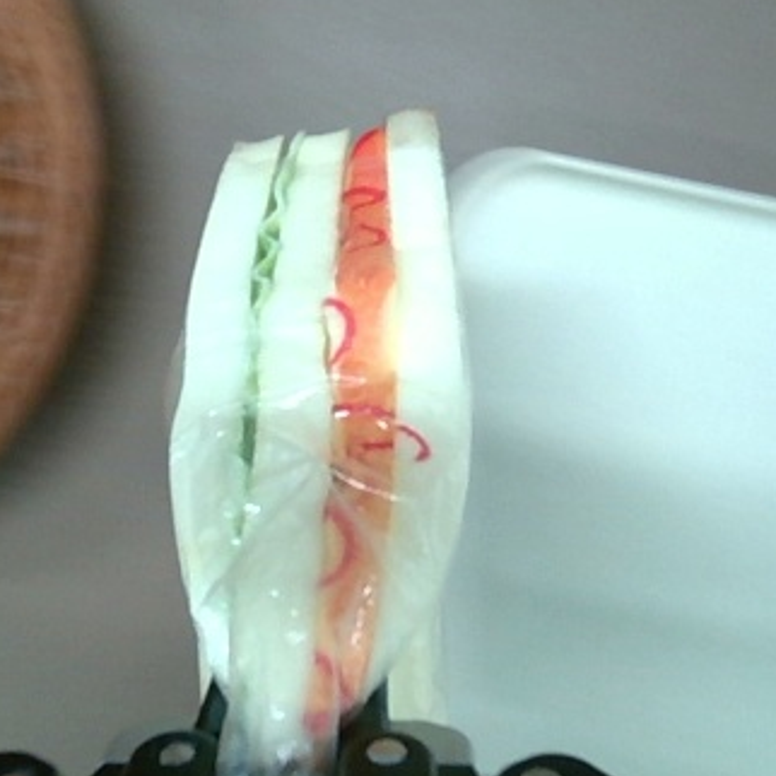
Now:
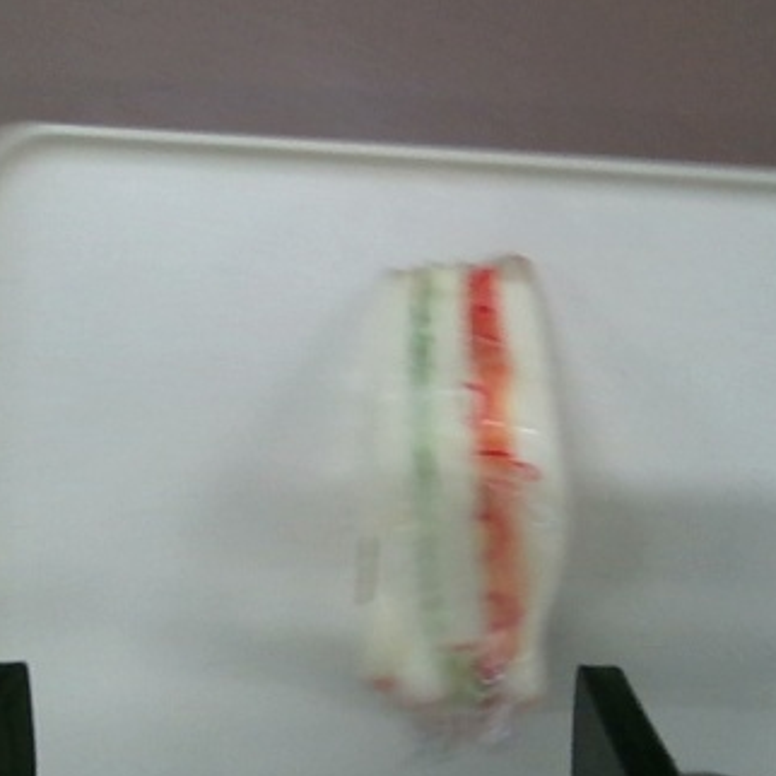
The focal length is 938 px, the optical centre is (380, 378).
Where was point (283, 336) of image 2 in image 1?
[729, 373]
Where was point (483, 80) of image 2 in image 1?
out of view
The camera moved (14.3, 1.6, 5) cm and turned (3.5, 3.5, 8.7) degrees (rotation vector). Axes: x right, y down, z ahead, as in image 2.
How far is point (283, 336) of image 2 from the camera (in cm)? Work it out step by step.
In image 1: (729, 373)
Lens distortion: small
With the camera's turn undone = (729, 373) rotated by (-3.5, -3.5, -8.7) degrees = (665, 382)
Disparity in x = 665 - 283 = 382 px
Pixels from centre = 665 - 380 = 285 px
Depth = (focal length · move right - pixels from centre · move ahead) / disparity = (938 · 14.3 - 285 · 5) / 382 = (13413.4 - 1425) / 382 = 11988.4 / 382 = 31.4 cm
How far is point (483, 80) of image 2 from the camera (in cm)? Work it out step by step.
In image 1: out of view, so can't triangulate
Depth ≈ 30.4 cm
